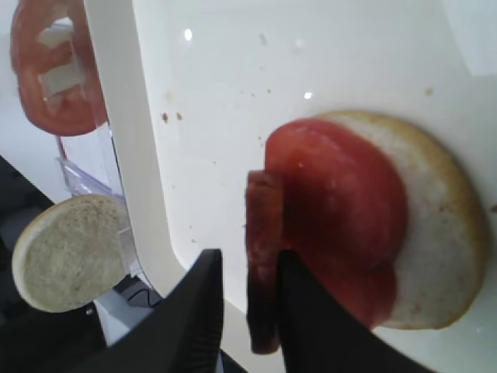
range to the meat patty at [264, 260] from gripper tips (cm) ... 2.2
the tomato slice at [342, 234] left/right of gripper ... right
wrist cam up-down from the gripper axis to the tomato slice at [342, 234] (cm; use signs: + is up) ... 0.2
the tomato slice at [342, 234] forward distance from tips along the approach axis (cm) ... 0.8
